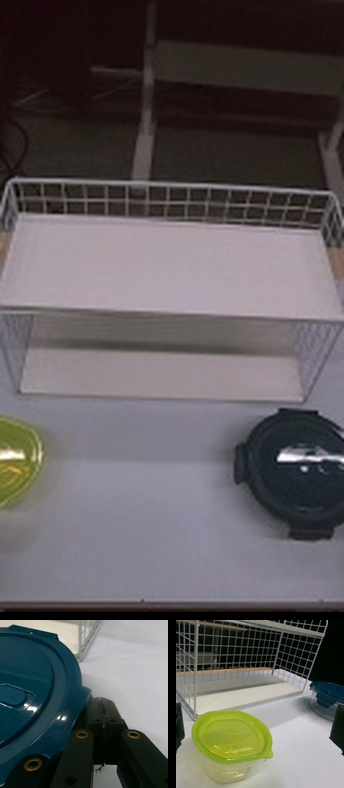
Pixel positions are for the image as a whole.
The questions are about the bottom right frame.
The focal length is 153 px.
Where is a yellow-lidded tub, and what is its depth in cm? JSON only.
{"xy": [231, 744], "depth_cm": 18.9}
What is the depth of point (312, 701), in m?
0.45
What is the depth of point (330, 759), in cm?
27.4
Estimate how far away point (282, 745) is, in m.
0.29
